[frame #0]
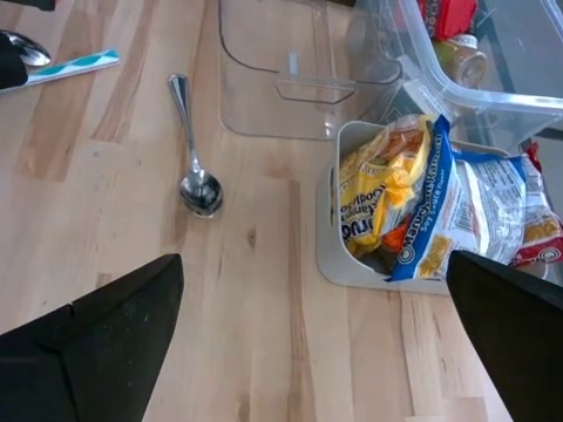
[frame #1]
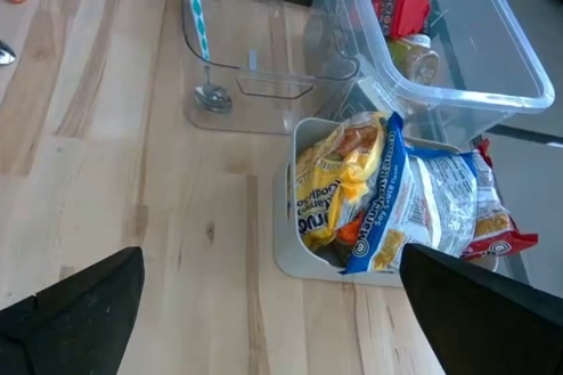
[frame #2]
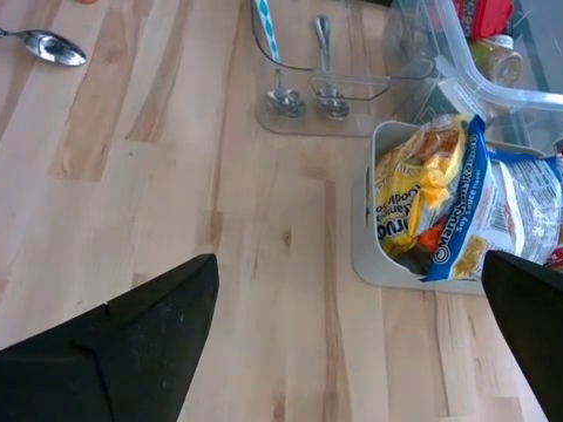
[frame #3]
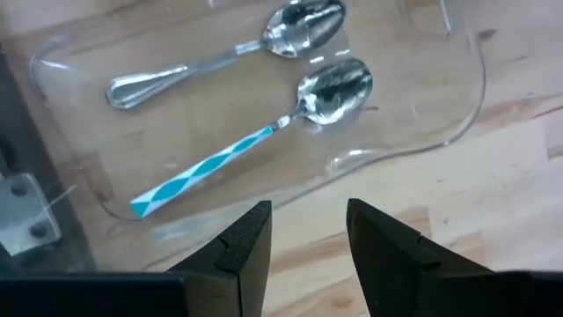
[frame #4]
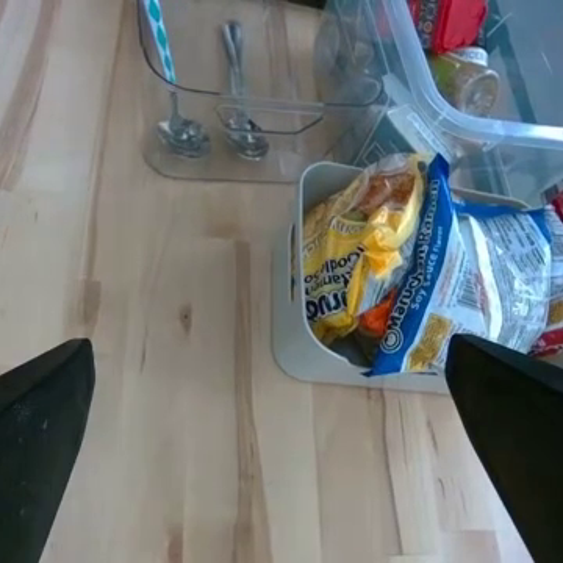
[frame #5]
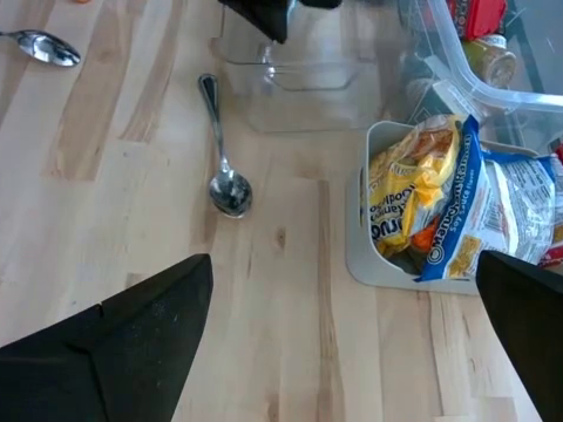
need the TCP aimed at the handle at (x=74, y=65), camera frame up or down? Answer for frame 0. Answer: Up
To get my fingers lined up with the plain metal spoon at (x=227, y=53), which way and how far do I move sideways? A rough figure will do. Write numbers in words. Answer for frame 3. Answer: Left five centimetres
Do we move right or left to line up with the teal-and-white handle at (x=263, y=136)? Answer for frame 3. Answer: Left
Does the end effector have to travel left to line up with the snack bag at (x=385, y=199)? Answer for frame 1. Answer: No
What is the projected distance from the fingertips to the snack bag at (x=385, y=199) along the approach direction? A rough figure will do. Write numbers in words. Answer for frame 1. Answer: Eighteen centimetres
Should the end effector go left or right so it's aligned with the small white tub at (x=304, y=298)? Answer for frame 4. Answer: Right
